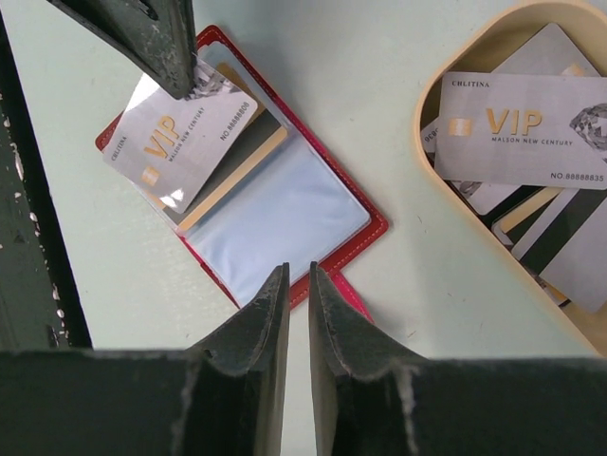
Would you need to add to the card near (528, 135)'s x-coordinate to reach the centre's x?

no

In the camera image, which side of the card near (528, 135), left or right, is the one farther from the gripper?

right

